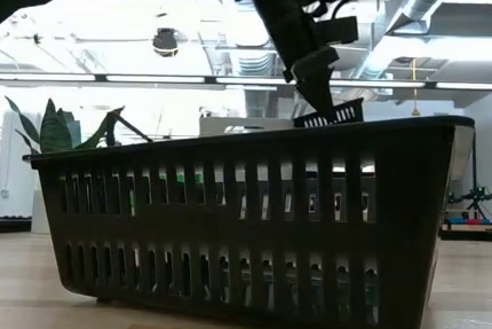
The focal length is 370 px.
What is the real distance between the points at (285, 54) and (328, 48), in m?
0.087
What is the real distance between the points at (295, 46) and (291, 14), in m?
0.040
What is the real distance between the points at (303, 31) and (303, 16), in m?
0.018
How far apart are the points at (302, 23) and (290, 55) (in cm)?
4.2
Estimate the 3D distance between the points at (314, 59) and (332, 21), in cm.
9.1
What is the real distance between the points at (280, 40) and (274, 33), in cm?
1.3
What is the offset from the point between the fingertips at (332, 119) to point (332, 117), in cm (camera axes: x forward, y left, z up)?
-0.6, 0.1, 0.2
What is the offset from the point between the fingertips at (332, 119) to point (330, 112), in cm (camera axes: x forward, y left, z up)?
-1.0, 0.5, 0.8
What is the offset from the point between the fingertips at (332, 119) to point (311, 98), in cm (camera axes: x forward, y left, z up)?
-2.4, 3.3, 2.6
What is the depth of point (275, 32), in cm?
49.0
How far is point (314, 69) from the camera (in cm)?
43.4
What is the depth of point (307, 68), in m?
0.434
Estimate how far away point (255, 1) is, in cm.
49.3
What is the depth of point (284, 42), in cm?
49.3
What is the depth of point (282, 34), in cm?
49.0
